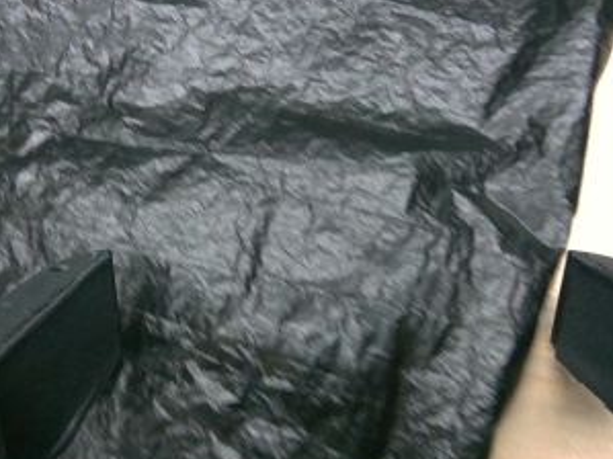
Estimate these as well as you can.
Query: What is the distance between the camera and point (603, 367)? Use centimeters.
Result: It's 7.9 cm away.
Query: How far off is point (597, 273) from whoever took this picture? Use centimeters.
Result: Maybe 7.9 cm.
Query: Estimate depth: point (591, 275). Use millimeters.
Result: About 80 mm.
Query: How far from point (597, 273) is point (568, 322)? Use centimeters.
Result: About 1.3 cm apart.
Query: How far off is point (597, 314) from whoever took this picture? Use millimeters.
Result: Depth: 80 mm.
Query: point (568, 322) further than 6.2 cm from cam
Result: yes
